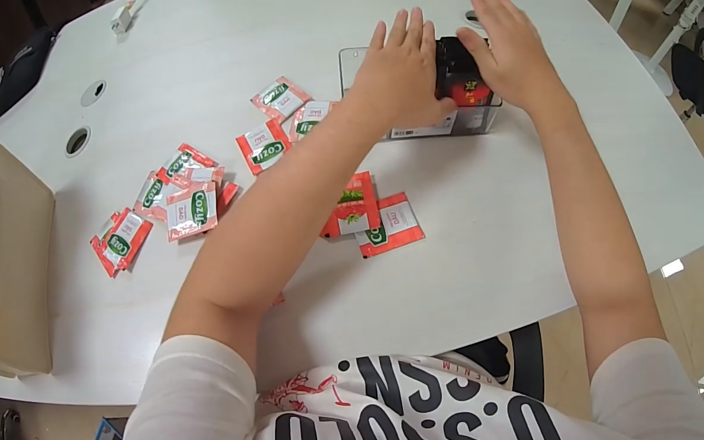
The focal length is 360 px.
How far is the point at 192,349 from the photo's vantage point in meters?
0.247

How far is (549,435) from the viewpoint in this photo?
21.6 cm

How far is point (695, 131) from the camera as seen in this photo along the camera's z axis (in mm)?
1155

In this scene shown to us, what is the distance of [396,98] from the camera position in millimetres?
329

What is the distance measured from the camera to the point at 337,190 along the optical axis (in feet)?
1.072

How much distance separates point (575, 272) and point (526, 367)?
8.71 inches

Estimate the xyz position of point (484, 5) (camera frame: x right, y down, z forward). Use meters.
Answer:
(0.146, -0.257, 0.356)

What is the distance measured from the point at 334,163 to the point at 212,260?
0.449ft

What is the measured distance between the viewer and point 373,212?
0.424 metres

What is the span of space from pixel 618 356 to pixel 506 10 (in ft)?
1.314

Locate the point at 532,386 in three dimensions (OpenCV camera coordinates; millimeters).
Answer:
(264, 259, 462)

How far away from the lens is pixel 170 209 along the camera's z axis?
1.393ft

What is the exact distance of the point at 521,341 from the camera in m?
0.483

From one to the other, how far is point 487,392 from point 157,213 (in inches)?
17.28

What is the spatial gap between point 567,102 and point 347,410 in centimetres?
38.1

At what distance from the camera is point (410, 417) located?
0.932ft

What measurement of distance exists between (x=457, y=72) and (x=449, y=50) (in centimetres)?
3.4

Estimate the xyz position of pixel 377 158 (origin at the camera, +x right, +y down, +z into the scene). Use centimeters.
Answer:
(3.4, -8.2, 48.2)
